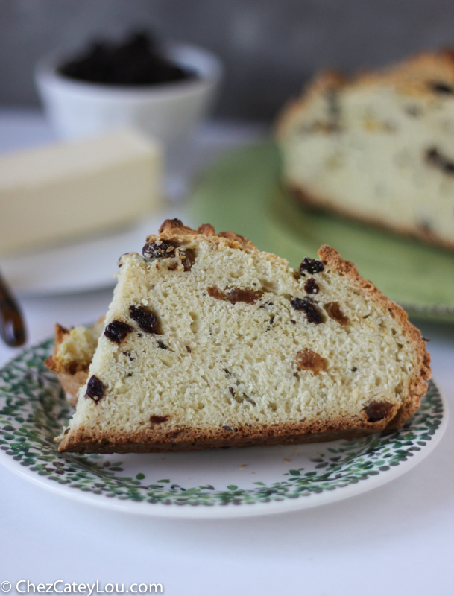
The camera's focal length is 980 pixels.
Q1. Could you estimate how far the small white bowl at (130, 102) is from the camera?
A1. 0.519 meters

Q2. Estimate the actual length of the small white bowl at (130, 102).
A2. 0.094 meters

